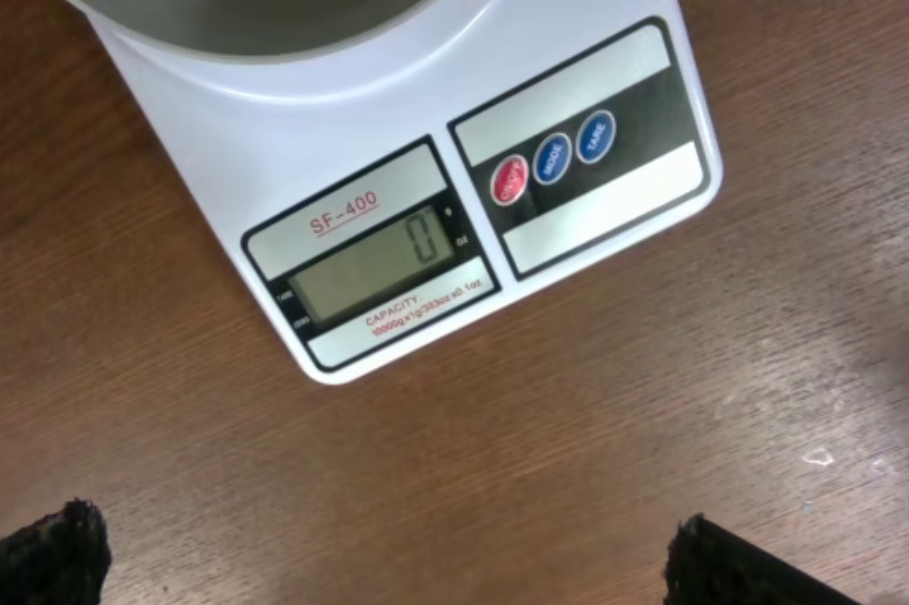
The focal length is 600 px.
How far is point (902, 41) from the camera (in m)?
0.193
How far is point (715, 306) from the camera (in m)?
0.217
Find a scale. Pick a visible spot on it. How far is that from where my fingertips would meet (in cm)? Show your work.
Where the fingertips would meet: pixel (393, 546), depth ≈ 9.5 cm
Scale: pixel (432, 148), depth ≈ 18.3 cm
Forward = object depth - fingertip depth = 18.3 - 9.5 = 8.8 cm
Right of the fingertips ≈ 1.1 cm
Down from the fingertips ≈ -9.0 cm
Distance = sqrt(forward^2 + right^2 + down^2) = sqrt(8.8^2 + 1.1^2 + (-9.0)^2) = 12.6 cm
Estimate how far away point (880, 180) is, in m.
0.205
